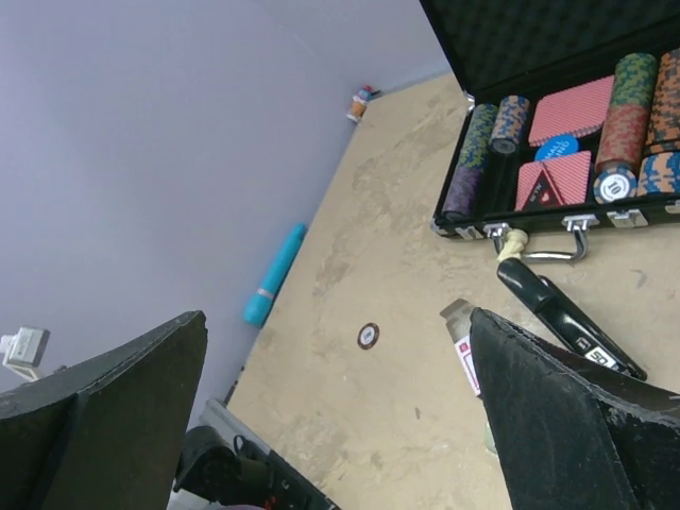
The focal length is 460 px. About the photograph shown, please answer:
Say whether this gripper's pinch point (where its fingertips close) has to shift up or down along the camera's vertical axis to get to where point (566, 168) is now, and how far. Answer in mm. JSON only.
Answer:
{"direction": "up", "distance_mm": 122}

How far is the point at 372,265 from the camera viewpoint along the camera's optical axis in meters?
0.726

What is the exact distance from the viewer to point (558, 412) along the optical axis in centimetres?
8.7

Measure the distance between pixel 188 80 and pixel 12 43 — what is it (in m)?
0.270

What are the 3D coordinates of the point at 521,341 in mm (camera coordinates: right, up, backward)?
(43, -20, -108)

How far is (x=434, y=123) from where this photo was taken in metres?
0.784

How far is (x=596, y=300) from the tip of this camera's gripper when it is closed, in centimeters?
38.3

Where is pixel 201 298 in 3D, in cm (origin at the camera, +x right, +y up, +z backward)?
(-26.9, -8.4, -89.1)

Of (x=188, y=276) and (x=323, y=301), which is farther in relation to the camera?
(x=188, y=276)

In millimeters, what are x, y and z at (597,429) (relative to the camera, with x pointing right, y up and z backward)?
(42, -28, -74)

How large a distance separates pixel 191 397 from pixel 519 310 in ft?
1.428

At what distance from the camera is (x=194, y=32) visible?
2.817 feet

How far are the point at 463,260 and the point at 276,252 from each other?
481 millimetres

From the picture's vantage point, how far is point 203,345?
0.144 meters

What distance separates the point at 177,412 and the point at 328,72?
3.290ft

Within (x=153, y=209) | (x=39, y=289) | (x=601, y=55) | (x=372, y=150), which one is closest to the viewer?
(x=601, y=55)

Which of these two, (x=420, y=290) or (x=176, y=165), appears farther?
(x=176, y=165)

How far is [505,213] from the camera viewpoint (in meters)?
0.521

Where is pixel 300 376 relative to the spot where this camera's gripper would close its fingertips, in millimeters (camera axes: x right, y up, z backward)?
(-61, -166, -586)

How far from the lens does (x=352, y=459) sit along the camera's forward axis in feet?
1.877

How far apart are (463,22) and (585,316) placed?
1.369 feet

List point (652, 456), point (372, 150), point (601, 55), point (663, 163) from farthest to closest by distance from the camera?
point (372, 150) > point (601, 55) > point (663, 163) > point (652, 456)

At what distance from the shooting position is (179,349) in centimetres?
12.2

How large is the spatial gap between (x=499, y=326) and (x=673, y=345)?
1.140ft

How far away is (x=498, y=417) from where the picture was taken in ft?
0.394

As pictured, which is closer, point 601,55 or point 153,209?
point 601,55

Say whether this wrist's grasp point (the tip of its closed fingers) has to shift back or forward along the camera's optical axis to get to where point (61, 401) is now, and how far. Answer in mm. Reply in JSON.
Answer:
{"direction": "back", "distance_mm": 75}
